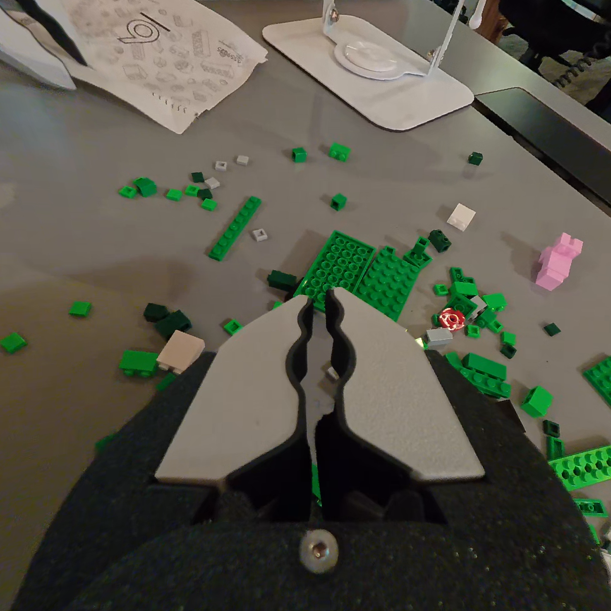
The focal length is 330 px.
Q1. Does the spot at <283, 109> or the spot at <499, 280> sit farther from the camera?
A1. That's the spot at <283, 109>.

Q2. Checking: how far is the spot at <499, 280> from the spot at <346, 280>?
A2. Somewhere around 126 millimeters.

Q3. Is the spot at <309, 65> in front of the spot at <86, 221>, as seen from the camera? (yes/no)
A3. No.

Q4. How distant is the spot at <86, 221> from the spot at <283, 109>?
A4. It comes to 208 millimeters.

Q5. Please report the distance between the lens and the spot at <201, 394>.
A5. Maybe 82 millimeters.

